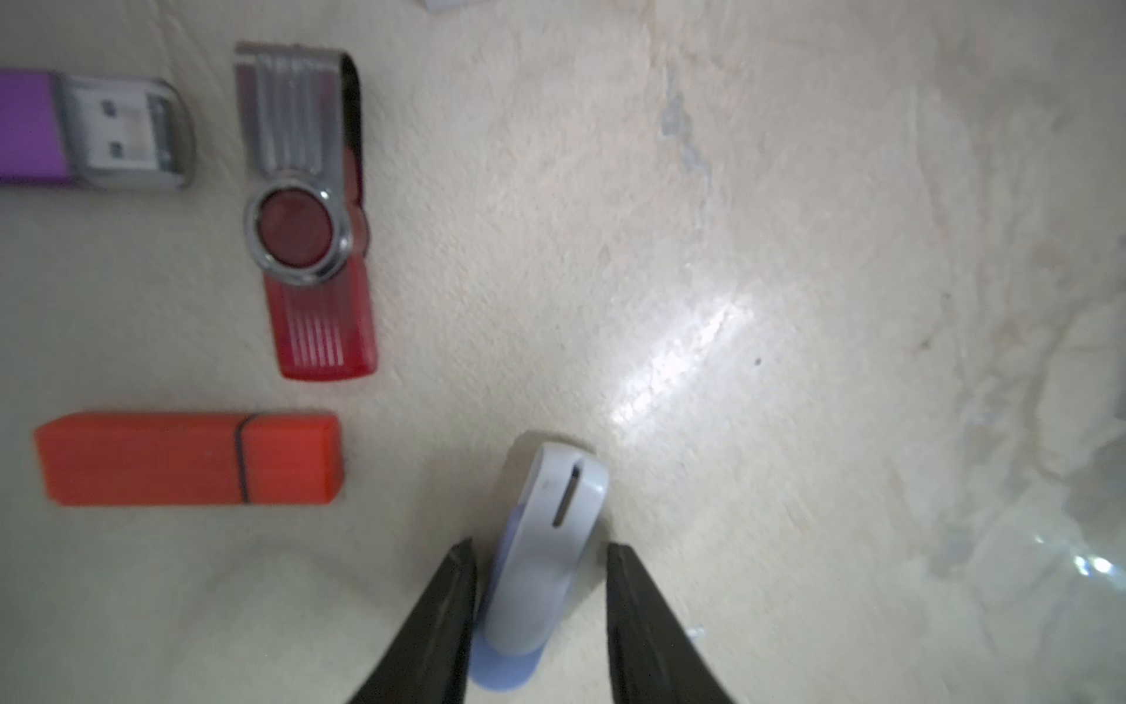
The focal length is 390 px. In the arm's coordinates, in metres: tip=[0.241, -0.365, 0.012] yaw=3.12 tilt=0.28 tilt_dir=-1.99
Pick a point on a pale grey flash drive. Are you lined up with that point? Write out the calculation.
Pale grey flash drive: at (543, 567)
Spot straight below the gripper: (548, 565)
Offset right in the image ≈ -0.002 m
Offset up in the image ≈ 0.008 m
Image right, in the arm's axes = (cos(yaw), sin(yaw)) = (cos(3.12), sin(3.12)) = (-1.000, 0.022)
Image up, in the arm's axes = (-sin(yaw), cos(yaw)) = (-0.022, -1.000)
Move = offset right × image right + offset up × image up = -0.002 × (-1.000, 0.022) + 0.008 × (-0.022, -1.000) = (0.002, -0.008) m
New position = tip + move = (0.241, -0.365) + (0.002, -0.008) = (0.243, -0.373) m
Length of the move = √(0.002² + (-0.008)²) = 0.008 m
Lined up (within 0.02 m)? 0.008 < 0.02, so yes
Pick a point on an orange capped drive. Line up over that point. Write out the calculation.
Orange capped drive: at (189, 461)
Spot straight below the gripper: (548, 565)
Offset right in the image ≈ -0.070 m
Offset up in the image ≈ 0.034 m
Image right, in the arm's axes = (cos(yaw), sin(yaw)) = (cos(3.12), sin(3.12)) = (-1.000, 0.022)
Image up, in the arm's axes = (-sin(yaw), cos(yaw)) = (-0.022, -1.000)
Move = offset right × image right + offset up × image up = -0.070 × (-1.000, 0.022) + 0.034 × (-0.022, -1.000) = (0.069, -0.036) m
New position = tip + move = (0.241, -0.365) + (0.069, -0.036) = (0.310, -0.401) m
Length of the move = √(0.069² + (-0.036)²) = 0.078 m
Lined up to begin with (within 0.02 m)? 0.078 ≥ 0.02, so no
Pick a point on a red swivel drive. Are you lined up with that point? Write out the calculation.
Red swivel drive: at (310, 244)
Spot straight below the gripper: (548, 565)
Offset right in the image ≈ -0.043 m
Offset up in the image ≈ 0.071 m
Image right, in the arm's axes = (cos(yaw), sin(yaw)) = (cos(3.12), sin(3.12)) = (-1.000, 0.022)
Image up, in the arm's axes = (-sin(yaw), cos(yaw)) = (-0.022, -1.000)
Move = offset right × image right + offset up × image up = -0.043 × (-1.000, 0.022) + 0.071 × (-0.022, -1.000) = (0.041, -0.072) m
New position = tip + move = (0.241, -0.365) + (0.041, -0.072) = (0.282, -0.437) m
Length of the move = √(0.041² + (-0.072)²) = 0.083 m
Lined up (within 0.02 m)? 0.083 ≥ 0.02, so no
